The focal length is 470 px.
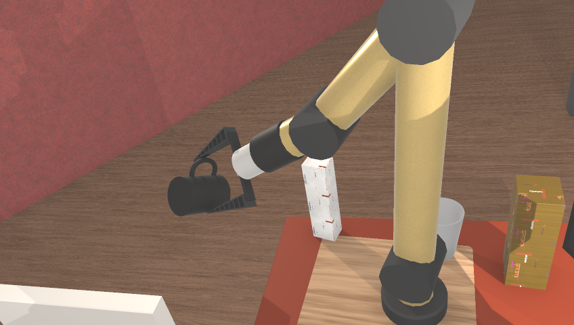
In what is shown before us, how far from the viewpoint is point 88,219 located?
8.855ft

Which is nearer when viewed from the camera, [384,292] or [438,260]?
[438,260]

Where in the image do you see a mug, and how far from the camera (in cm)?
(197, 191), 87.5 cm

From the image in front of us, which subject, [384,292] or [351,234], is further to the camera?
[351,234]

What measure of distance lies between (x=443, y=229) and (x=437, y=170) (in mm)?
247

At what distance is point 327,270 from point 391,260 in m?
0.206

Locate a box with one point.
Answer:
[533,230]

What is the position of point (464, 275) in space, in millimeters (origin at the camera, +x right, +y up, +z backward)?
(320, -203, -841)

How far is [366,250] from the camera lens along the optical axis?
92.6 cm

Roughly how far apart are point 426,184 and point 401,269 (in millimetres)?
161

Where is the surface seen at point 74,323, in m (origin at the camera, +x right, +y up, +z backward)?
(-0.825, -0.625, -1.815)

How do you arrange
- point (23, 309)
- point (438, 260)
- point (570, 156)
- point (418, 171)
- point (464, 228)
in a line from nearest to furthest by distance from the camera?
point (418, 171), point (438, 260), point (464, 228), point (23, 309), point (570, 156)

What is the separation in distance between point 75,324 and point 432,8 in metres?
1.843

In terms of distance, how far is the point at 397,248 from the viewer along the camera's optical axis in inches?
28.02

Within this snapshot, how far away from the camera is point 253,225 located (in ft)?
7.952

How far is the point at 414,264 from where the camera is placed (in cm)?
70.0

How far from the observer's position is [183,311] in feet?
6.700

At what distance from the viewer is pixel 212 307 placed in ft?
6.678

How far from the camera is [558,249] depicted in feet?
2.804
